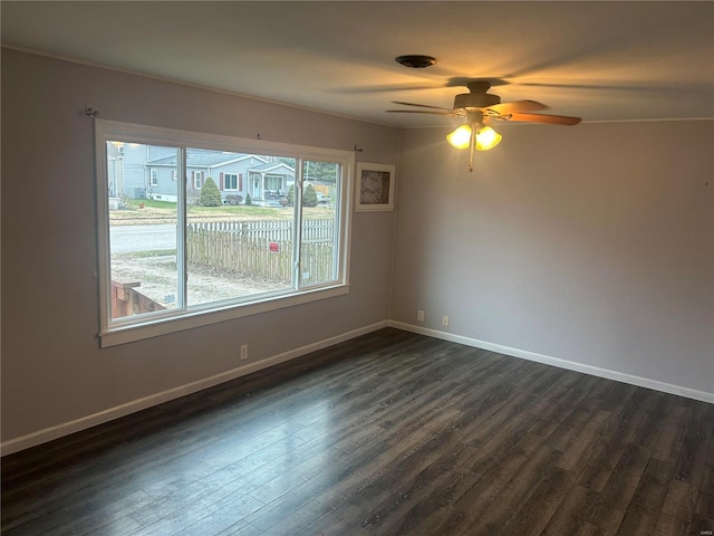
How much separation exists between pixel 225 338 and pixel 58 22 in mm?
2699

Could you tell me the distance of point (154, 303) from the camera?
3936 millimetres

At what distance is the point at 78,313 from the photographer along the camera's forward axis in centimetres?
339

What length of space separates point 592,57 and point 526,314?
3.34 meters

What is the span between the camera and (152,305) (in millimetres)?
3924

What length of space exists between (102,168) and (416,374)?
10.4ft

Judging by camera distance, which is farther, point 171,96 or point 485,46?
point 171,96

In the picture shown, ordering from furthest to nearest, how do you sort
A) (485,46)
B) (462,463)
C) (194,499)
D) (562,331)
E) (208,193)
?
(562,331)
(208,193)
(462,463)
(194,499)
(485,46)

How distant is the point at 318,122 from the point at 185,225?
168cm

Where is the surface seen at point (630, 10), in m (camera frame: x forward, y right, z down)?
(1.82, 0.96, -0.90)

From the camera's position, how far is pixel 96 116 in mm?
3307

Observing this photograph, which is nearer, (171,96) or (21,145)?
(21,145)

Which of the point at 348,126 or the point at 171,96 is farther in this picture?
the point at 348,126

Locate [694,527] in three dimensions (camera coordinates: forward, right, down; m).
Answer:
(2.80, 1.82, 1.40)

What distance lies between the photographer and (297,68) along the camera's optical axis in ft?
10.1

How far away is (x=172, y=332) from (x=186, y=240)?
0.72m

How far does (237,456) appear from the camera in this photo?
3.28 m

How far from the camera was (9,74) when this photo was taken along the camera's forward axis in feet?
9.46

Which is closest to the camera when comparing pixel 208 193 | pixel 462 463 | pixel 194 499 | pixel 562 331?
pixel 194 499

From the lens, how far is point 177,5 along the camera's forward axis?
2.00m

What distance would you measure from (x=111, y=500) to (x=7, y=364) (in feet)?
3.49

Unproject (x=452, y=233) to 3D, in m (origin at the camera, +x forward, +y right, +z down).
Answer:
(5.77, 1.06, -0.38)

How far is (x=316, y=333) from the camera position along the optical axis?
5.37 metres
